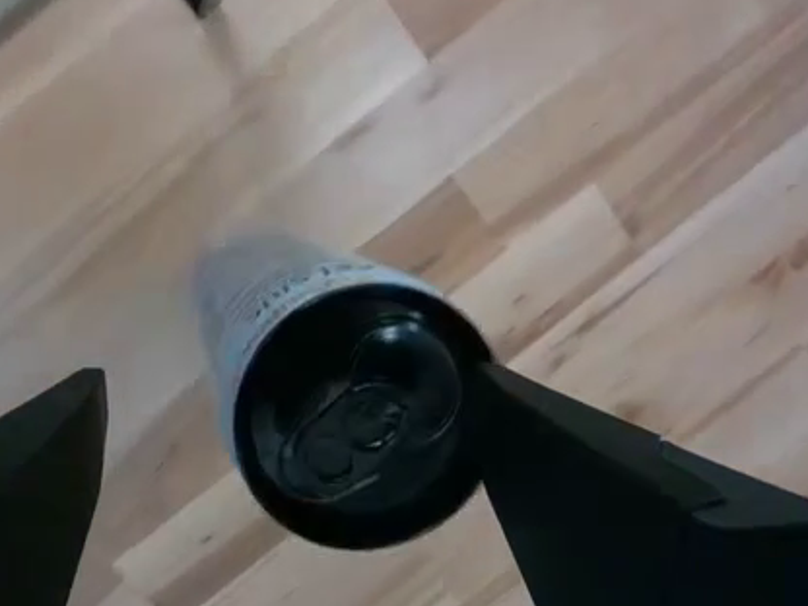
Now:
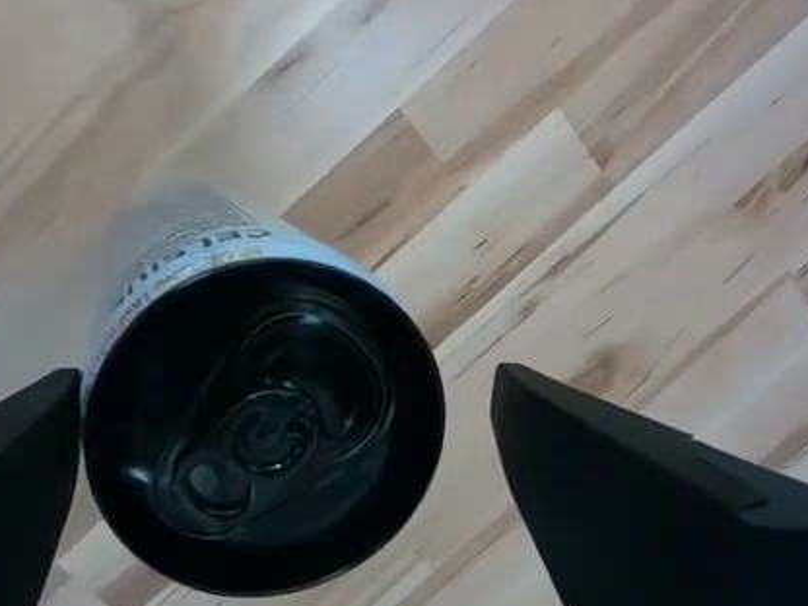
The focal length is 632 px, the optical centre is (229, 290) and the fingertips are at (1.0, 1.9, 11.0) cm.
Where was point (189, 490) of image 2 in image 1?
[306, 461]
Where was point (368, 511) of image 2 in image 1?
[441, 487]
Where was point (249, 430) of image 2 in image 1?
[355, 414]
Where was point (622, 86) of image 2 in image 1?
[651, 167]
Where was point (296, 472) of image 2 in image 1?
[388, 451]
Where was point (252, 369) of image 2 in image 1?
[360, 366]
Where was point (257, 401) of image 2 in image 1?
[362, 391]
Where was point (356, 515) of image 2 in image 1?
[433, 489]
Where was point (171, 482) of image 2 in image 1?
[293, 454]
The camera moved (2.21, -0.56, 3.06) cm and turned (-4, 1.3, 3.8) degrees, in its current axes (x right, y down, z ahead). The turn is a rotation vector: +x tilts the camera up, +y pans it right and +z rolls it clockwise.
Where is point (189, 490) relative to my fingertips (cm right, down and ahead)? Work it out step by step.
In image 1: (306, 461)
Lens distortion: small
With the camera's turn undone = (306, 461) rotated by (4, -1.3, -3.8) degrees = (300, 409)
Disparity in x = 300 - 189 = 111 px
Pixels from centre = 300 - 229 = 71 px
Depth = (focal length × move right - pixels from centre × move ahead) / disparity = (632 × 2.21 - 71 × 3.06) / 111 = (1396.72 - 217.26) / 111 = 1179.46 / 111 = 10.6 cm
Right of the camera = (x - centre x) × depth / focal length = (189 - 229) × 10.6 / 632 = -0.7 cm
Down from the camera = (y - centre y) × depth / focal length = (490 - 290) × 10.6 / 632 = 3.4 cm
From the fingertips = (right, down, depth) - fingertips = (-0.7, 3.4, 10.6) - (1.0, 1.9, 11.0) = (-1.7, 1.5, -0.4) cm
Between the fingers? maybe
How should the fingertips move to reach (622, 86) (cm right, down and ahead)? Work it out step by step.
In image 1: (651, 167)
Lens distortion: small
With the camera's turn undone = (651, 167) rotated by (4, -1.3, -3.8) degrees = (627, 95)
Disparity in y = 95 - 86 = 9 px, too small to triangulate
Estimated depth ≈ 25.2 cm
Right of the camera ≈ 15.9 cm
Down from the camera ≈ -8.3 cm
From the fingertips = (right, down, depth) - fingertips = (15.9, -8.3, 25.2) - (1.0, 1.9, 11.0) = (14.9, -10.2, 14.2) cm
Between the fingers? no
